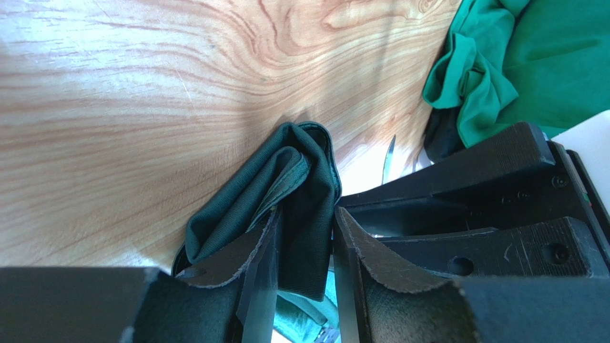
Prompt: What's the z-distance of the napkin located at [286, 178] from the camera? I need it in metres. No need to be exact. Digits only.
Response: 0.13

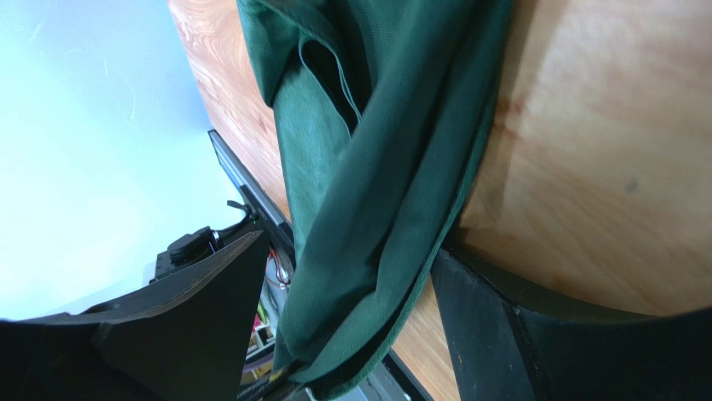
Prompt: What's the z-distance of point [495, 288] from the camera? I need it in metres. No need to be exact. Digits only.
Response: 0.09

